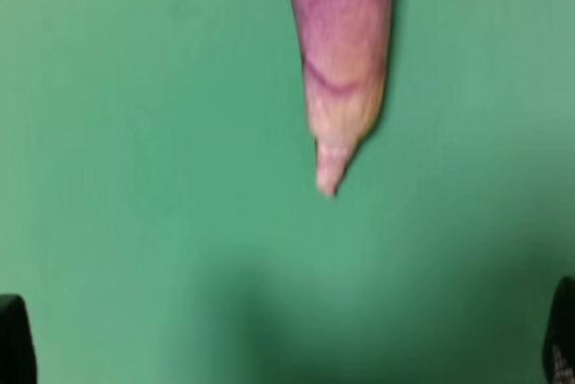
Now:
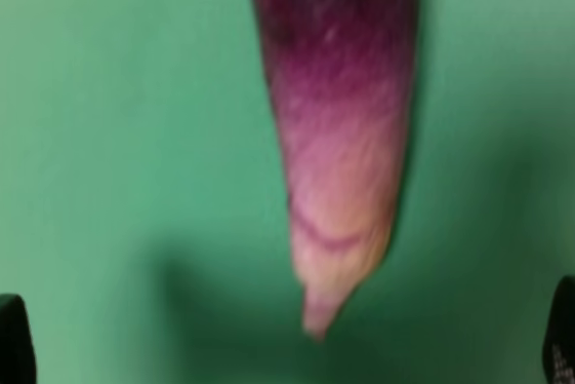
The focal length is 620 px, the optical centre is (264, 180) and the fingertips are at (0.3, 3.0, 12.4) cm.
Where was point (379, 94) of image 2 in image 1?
out of view
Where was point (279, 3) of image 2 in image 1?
out of view
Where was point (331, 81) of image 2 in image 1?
out of view
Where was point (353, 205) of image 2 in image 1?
[352, 53]
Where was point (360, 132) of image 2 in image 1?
out of view
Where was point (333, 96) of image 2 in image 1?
out of view
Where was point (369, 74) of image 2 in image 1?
out of view
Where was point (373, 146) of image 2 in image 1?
[365, 2]
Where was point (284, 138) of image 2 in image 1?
[298, 3]
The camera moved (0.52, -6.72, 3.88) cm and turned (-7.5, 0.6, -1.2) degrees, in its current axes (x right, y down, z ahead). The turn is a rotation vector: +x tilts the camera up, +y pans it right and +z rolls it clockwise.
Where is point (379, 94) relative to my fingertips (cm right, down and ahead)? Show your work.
Same point in image 1: out of view, so can't triangulate
Estimated depth ≈ 12.9 cm
Right of the camera = (x − centre x) × depth / focal length = (379 − 264) × 12.9 / 620 = 2.4 cm
Down from the camera = (y − centre y) × depth / focal length = (94 − 180) × 12.9 / 620 = -1.8 cm
From the fingertips = (right, down, depth) − fingertips = (2.4, -1.8, 12.9) − (0.3, 3.0, 12.4) = (2.1, -4.8, 0.5) cm
Would the fingertips close on that exact spot? no
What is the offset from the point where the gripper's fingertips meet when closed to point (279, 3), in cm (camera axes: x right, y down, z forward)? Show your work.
Same point in image 1: out of view, so can't triangulate
Estimated depth ≈ 12.5 cm
Right of the camera = (x − centre x) × depth / focal length = (279 − 264) × 12.5 / 620 = 0.3 cm
Down from the camera = (y − centre y) × depth / focal length = (3 − 180) × 12.5 / 620 = -3.6 cm
From the fingertips = (right, down, depth) − fingertips = (0.3, -3.6, 12.5) − (0.3, 3.0, 12.4) = (0.0, -6.6, 0.1) cm
Would the fingertips close on that exact spot? no
